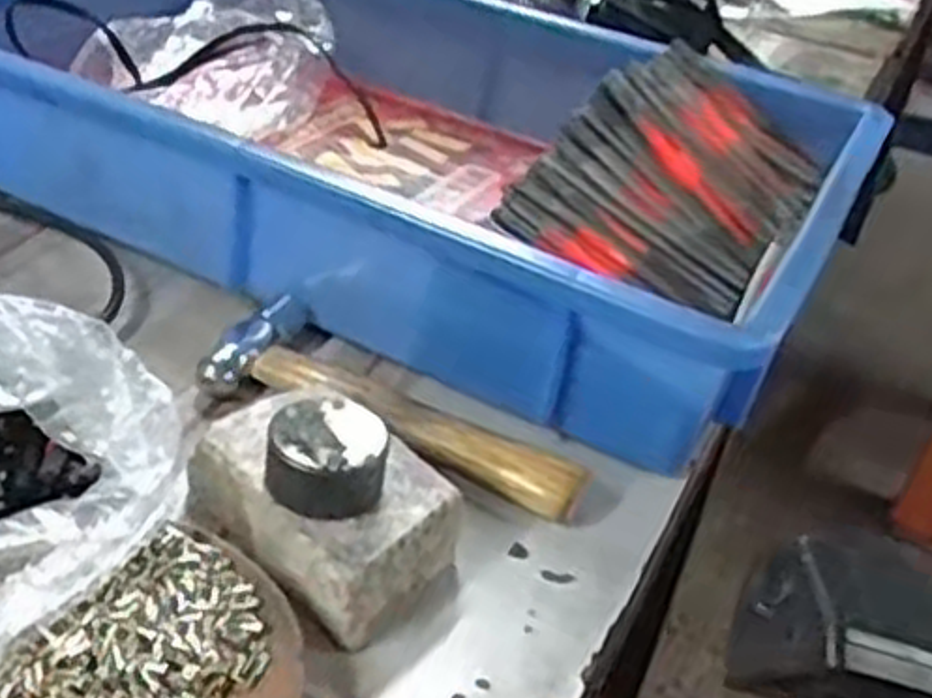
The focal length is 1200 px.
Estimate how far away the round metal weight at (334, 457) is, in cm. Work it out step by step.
Edges: (264, 458), (387, 457)
True span ≈ 3.9 cm
Span in pixels = √((387 − 264)² + (458 − 457)²) = 123 px
Depth = focal length × true span / span in pixels = 1200 × 3.9 / 123 = 38.0 cm
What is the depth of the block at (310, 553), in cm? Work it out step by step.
Edges: (219, 418), (420, 601)
True span ≈ 9.0 cm
Span in pixels = √((420 − 219)² + (601 − 418)²) = 272 px
Depth = focal length × true span / span in pixels = 1200 × 9.0 / 272 = 39.7 cm
